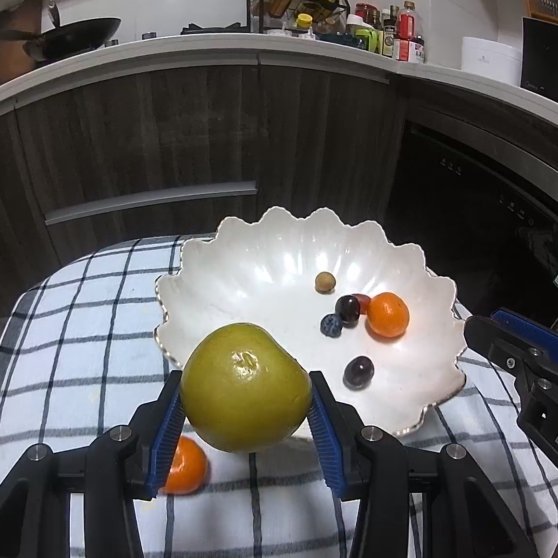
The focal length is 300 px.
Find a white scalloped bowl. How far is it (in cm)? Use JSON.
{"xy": [255, 273], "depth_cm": 33.5}
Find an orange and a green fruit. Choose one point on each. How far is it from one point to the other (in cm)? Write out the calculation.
Orange: pixel (389, 312), depth ≈ 25.9 cm
Green fruit: pixel (244, 392), depth ≈ 8.6 cm
Difference in the image plane ≈ 13.8 cm
Depth difference = 25.9 - 8.6 = 17.3 cm
Total distance = √(difference in the image plane² + depth difference²) = √(13.8² + 17.3²) = 22.1 cm
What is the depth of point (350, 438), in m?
0.070
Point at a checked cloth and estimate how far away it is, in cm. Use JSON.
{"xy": [76, 360], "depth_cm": 26.0}
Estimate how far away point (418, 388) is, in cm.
21.2
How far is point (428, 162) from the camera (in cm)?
56.4
